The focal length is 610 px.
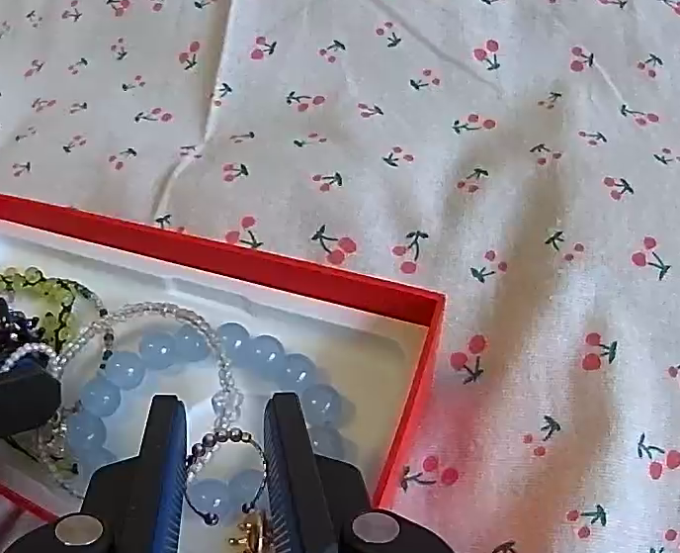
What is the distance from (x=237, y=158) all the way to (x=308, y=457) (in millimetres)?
181

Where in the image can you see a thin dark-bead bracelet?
[223, 440]

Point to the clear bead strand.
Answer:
(125,320)

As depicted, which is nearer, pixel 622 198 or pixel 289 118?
pixel 622 198

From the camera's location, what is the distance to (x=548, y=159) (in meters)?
0.229

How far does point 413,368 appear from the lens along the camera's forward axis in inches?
6.36

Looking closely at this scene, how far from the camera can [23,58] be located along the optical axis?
1.073 feet

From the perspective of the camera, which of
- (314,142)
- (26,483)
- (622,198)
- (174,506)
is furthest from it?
(314,142)

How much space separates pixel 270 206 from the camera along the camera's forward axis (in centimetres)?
23.8

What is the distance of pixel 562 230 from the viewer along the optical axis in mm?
209

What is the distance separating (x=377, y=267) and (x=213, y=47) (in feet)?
0.508

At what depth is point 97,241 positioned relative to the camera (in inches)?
7.65

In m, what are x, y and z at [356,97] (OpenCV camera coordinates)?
(0.009, -0.081, 0.270)

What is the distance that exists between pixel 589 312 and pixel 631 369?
2.4 cm

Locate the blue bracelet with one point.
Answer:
[174, 347]

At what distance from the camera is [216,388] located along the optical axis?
167mm

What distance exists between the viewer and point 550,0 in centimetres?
26.9

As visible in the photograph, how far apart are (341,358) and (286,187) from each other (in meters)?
0.097

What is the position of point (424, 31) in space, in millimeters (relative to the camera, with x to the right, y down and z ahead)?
(44, -116, 275)

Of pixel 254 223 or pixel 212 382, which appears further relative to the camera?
pixel 254 223
